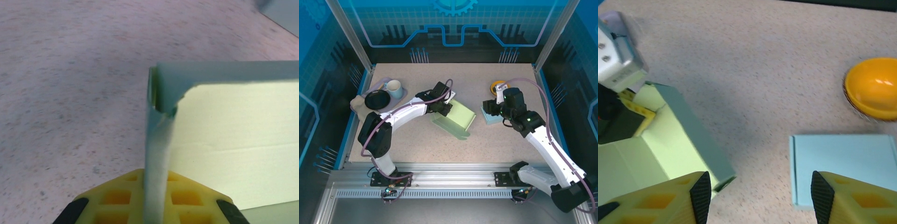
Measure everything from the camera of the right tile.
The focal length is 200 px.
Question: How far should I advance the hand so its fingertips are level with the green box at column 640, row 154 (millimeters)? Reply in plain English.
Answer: The gripper's remaining advance to be level with the green box at column 640, row 154 is 152 millimeters.

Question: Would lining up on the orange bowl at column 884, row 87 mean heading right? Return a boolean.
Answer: true

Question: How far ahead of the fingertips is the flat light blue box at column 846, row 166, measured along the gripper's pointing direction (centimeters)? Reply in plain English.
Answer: The remaining forward travel before the fingers are even with the flat light blue box at column 846, row 166 is 14.8 centimeters.

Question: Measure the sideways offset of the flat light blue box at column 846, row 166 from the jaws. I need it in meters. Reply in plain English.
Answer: With respect to the gripper tips, the lateral displacement of the flat light blue box at column 846, row 166 is 0.124 meters right.

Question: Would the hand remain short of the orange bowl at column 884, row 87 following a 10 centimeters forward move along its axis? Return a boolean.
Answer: true

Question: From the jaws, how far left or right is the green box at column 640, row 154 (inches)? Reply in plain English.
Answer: The lateral offset of the green box at column 640, row 154 from the gripper fingertips is 6.6 inches left.

